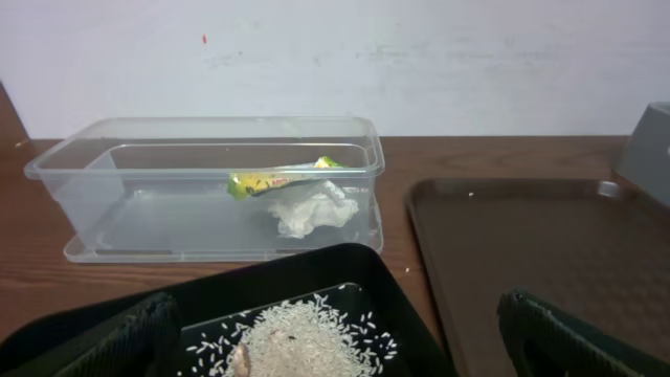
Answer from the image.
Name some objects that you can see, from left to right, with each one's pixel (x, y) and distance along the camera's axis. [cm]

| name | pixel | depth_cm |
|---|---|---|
| clear plastic container | [130, 190] | 32.9 |
| yellow green wrapper | [241, 185] | 31.4 |
| crumpled white tissue | [300, 208] | 33.9 |
| white rice pile | [305, 338] | 26.3 |
| black tray | [355, 279] | 31.3 |
| brown tray | [598, 251] | 35.0 |

